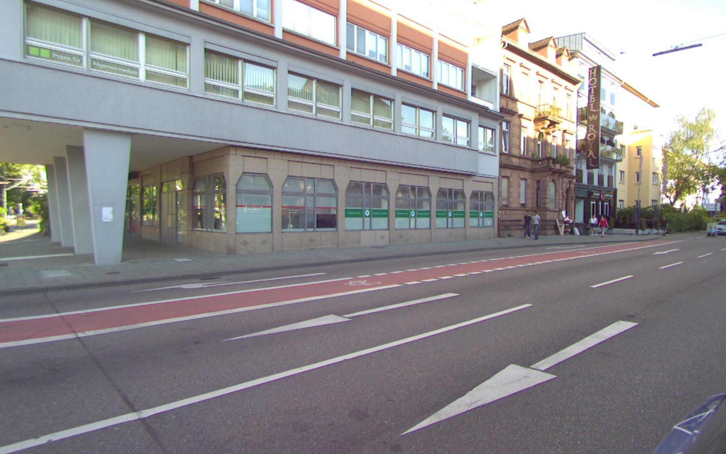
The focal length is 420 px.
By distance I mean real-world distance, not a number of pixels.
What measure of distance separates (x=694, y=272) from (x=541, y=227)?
66.1 feet

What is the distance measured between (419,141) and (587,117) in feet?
76.2

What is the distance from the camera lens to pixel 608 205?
43015 millimetres

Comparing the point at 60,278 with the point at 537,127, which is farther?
the point at 537,127

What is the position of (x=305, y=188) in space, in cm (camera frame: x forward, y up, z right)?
(1777, 161, -250)

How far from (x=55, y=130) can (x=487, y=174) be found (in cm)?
2307

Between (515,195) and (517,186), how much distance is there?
77 cm

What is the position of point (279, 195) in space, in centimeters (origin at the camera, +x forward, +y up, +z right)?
(1687, 126, -340)

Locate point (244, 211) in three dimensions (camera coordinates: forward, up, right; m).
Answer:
(15.93, 0.59, -4.61)

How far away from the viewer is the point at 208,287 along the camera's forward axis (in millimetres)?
9558

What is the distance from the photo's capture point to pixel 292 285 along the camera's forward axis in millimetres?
9628

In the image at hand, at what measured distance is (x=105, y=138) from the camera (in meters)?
12.6

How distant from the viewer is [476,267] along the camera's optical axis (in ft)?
42.2

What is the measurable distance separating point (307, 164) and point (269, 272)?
6.96m

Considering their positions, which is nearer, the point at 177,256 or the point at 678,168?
the point at 177,256

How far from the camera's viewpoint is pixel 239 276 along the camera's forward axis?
11297 mm

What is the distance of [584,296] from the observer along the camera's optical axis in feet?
27.0

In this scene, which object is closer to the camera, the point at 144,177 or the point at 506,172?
the point at 144,177

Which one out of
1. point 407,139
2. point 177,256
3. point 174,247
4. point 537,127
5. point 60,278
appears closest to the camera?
point 60,278

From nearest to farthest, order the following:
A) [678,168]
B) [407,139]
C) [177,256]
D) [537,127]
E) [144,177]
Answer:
[177,256] → [407,139] → [144,177] → [537,127] → [678,168]

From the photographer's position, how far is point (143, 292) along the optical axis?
887 cm

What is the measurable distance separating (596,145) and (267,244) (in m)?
31.7

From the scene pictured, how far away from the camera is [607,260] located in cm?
1517
